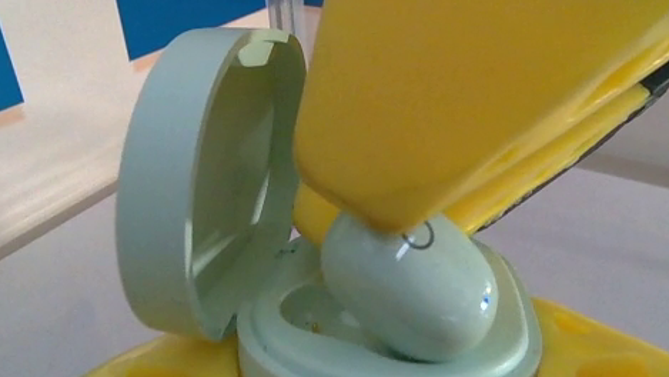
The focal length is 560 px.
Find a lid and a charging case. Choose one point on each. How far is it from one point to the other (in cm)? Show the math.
Lid: at (206, 192), depth ≈ 8.0 cm
Charging case: at (213, 267), depth ≈ 7.9 cm
Difference in the image plane ≈ 1.1 cm
Depth difference = 8.0 - 7.9 = 0.1 cm
Distance = sqrt(difference in the image plane^2 + depth difference^2) = sqrt(1.1^2 + 0.1^2) = 1.1 cm
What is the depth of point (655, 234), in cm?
54.7
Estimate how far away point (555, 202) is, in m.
0.599
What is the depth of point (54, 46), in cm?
55.4
